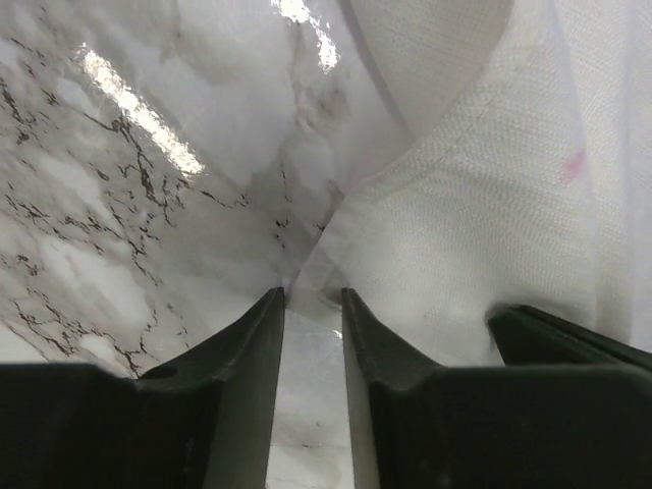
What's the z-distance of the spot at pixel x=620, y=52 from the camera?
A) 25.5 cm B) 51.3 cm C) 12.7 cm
C) 12.7 cm

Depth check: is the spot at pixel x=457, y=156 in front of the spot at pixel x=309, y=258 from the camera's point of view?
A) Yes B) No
A) Yes

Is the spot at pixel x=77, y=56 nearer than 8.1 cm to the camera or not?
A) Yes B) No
B) No

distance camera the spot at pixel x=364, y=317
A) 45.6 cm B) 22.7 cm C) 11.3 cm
C) 11.3 cm

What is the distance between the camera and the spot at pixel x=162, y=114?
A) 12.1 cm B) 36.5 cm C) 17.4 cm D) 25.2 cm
A) 12.1 cm

